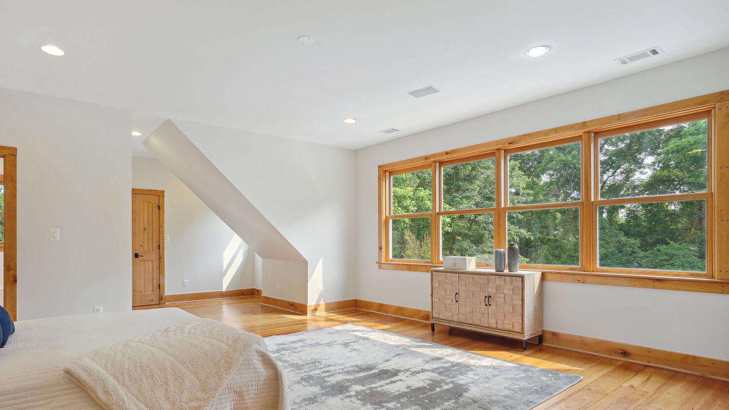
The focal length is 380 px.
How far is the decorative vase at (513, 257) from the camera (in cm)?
428.8
